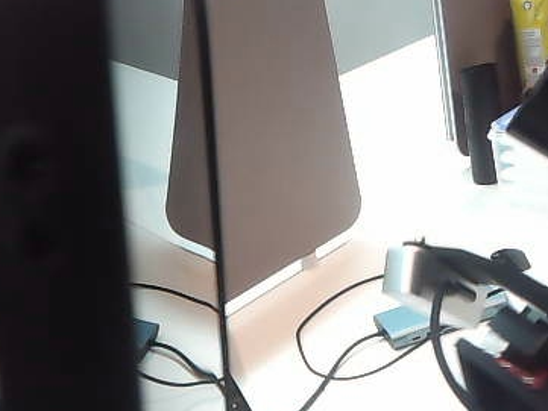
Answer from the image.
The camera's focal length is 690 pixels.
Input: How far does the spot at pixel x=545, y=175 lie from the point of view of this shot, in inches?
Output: about 32.5in
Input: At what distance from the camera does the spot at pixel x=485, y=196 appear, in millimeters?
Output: about 946mm
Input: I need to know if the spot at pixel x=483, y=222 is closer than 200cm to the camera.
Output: yep
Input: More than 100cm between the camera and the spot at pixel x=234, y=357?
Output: nope
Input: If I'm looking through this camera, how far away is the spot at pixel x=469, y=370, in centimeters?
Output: about 26.6cm
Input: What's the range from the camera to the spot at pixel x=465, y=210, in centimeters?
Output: about 91.9cm
